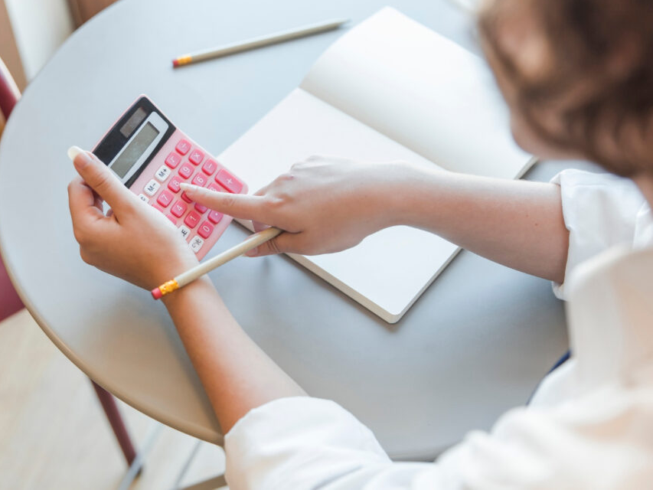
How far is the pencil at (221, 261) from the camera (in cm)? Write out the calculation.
Edges: (153, 297), (278, 229)
Physical size across the view ≈ 12.5 cm
Size in pixels = √((278 - 153)² + (297 - 229)²) = 142 px
Focal length ≈ 690 px
Distance from the camera = focal length × physical size / size in pixels = 690 × 12.5 / 142 = 60.7 cm
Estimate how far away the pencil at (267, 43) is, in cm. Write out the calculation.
Edges: (171, 64), (348, 22)
Physical size across the view ≈ 21.7 cm
Size in pixels = √((348 - 171)² + (64 - 22)²) = 182 px
Distance from the camera = focal length × physical size / size in pixels = 690 × 21.7 / 182 = 82.3 cm
